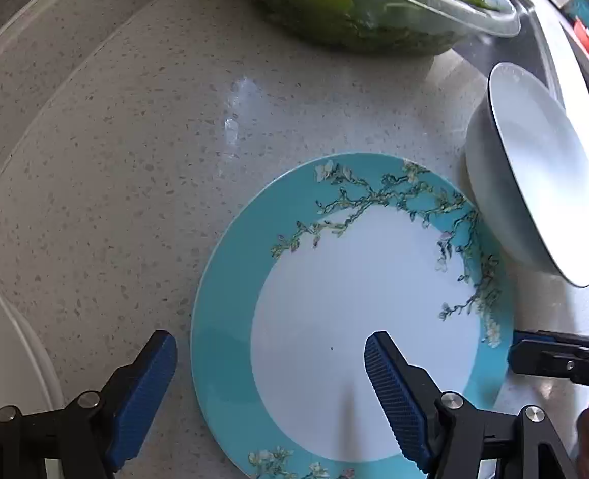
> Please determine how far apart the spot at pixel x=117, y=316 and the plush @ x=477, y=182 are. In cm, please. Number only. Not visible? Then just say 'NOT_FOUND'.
NOT_FOUND
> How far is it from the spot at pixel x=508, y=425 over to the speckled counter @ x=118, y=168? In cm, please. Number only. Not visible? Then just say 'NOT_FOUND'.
21.5
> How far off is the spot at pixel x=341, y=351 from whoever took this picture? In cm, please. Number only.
16.4
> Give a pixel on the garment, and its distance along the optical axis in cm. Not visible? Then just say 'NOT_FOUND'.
NOT_FOUND
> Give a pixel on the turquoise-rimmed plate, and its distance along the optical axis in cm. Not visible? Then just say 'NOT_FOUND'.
x=347, y=336, 16.7 cm
